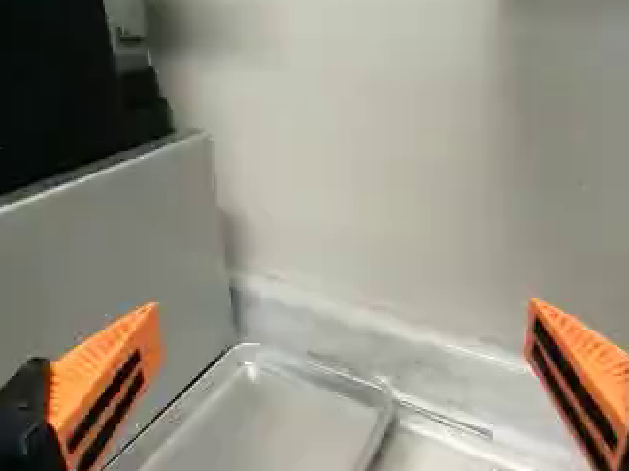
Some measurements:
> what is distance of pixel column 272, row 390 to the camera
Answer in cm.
60.9 centimeters
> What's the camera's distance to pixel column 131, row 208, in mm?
442 millimeters
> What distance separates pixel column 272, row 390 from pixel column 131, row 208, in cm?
30.3 centimeters
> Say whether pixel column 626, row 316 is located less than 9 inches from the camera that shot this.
No
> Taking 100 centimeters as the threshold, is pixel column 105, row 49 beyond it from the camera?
No
